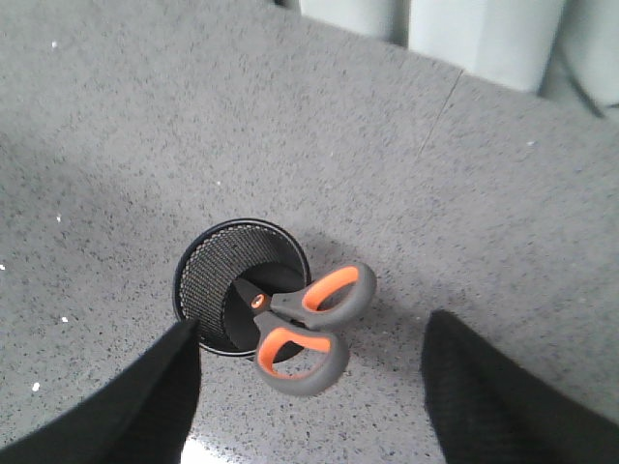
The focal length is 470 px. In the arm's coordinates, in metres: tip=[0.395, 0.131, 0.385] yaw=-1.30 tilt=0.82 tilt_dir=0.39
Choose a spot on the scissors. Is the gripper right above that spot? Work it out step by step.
Scissors: at (305, 329)
Spot straight below the gripper: (360, 416)
Offset right in the picture ≈ -0.021 m
Offset up in the picture ≈ 0.036 m
Picture right, in the arm's axes = (cos(yaw), sin(yaw)) = (cos(-1.30), sin(-1.30)) = (0.267, -0.964)
Picture up, in the arm's axes = (-sin(yaw), cos(yaw)) = (0.964, 0.267)
Move = offset right * picture right + offset up * picture up = -0.021 * (0.267, -0.964) + 0.036 * (0.964, 0.267) = (0.029, 0.030) m
Target = tip + move = (0.395, 0.131) + (0.029, 0.030) = (0.424, 0.161) m
Distance to move = sqrt(0.029^2 + 0.030^2) = 0.042 m
Lined up (within 0.02 m)? 0.042 >= 0.02, so no
